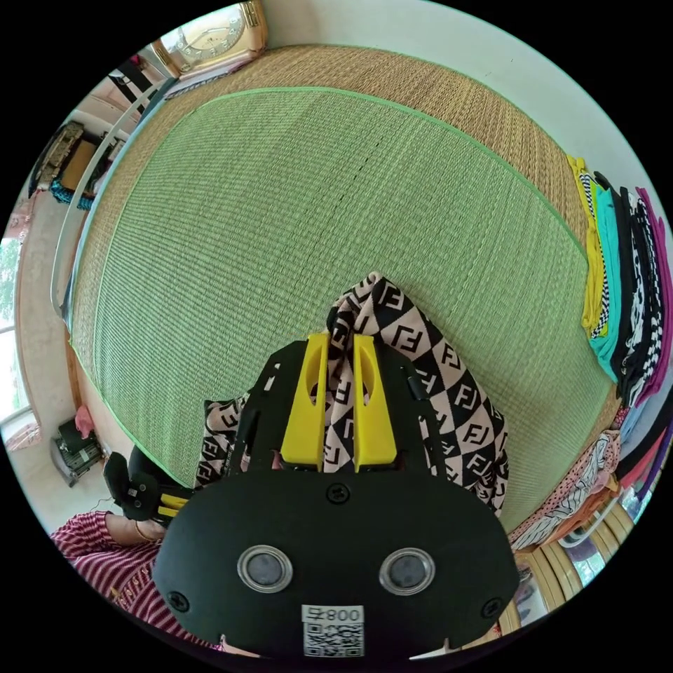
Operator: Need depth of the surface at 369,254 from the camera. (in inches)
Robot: 5.5 inches
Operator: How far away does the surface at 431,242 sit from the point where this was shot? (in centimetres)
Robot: 13.4 centimetres
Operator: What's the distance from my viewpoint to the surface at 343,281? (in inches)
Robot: 5.7 inches
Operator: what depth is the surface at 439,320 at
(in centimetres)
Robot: 14.4 centimetres
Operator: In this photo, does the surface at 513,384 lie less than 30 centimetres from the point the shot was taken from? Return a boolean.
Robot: true
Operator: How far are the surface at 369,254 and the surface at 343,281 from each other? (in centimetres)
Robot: 2.9 centimetres
